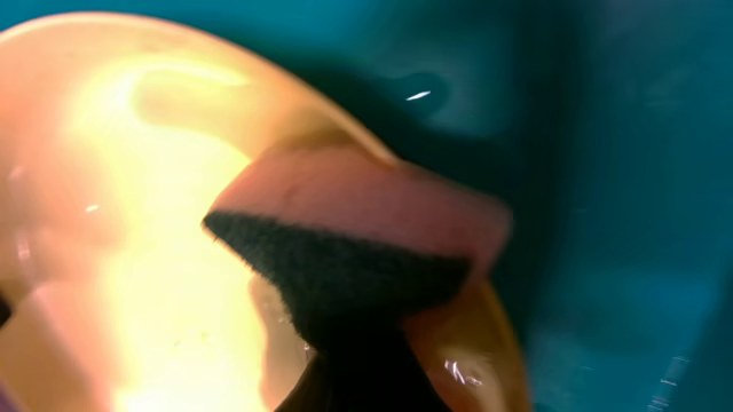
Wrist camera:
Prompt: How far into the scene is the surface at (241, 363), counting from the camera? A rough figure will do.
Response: approx. 122 millimeters

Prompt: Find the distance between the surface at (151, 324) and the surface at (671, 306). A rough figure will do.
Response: approx. 150 millimeters

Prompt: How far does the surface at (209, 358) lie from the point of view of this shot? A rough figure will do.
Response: approx. 125 millimeters

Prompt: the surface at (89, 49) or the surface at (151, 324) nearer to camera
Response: the surface at (89, 49)

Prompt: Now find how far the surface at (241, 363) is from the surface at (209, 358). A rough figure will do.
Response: approx. 13 millimeters

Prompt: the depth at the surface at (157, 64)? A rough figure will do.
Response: approx. 90 millimeters

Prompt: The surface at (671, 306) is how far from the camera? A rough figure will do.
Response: approx. 76 millimeters

